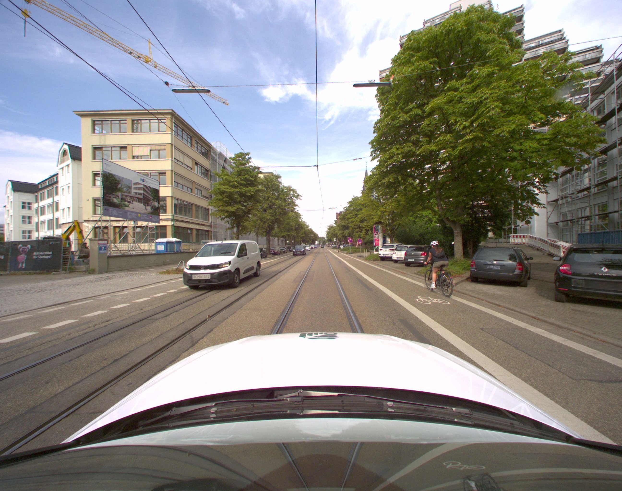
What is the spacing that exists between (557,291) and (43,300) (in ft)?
49.3

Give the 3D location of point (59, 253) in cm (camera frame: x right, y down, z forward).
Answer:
(-1475, 55, 1343)

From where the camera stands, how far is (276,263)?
19.9 m

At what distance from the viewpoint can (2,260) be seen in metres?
13.7

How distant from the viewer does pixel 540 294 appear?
7007 mm

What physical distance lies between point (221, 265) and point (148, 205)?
13787 mm

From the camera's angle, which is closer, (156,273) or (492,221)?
(156,273)

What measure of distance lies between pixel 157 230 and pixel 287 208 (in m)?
22.9

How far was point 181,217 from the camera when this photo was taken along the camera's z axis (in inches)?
1424

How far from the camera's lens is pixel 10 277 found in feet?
40.9

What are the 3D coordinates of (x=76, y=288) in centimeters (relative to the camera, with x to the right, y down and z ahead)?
(-973, 177, 947)

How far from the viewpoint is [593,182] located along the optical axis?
56.5ft

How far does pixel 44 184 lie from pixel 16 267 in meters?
76.3

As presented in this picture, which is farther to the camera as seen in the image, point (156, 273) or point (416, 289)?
point (156, 273)

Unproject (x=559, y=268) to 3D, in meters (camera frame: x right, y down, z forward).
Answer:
(6.38, 0.63, 6.08)

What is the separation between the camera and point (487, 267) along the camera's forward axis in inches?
332

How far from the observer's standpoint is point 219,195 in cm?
2174

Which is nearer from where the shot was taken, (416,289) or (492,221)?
(416,289)

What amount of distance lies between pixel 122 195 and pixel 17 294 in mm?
9280

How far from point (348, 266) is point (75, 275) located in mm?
15981

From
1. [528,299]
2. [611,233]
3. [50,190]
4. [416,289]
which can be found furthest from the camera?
[50,190]

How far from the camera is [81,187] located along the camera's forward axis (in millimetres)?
42277

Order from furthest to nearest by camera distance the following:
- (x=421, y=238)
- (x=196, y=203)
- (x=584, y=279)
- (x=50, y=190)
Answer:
(x=50, y=190)
(x=196, y=203)
(x=421, y=238)
(x=584, y=279)
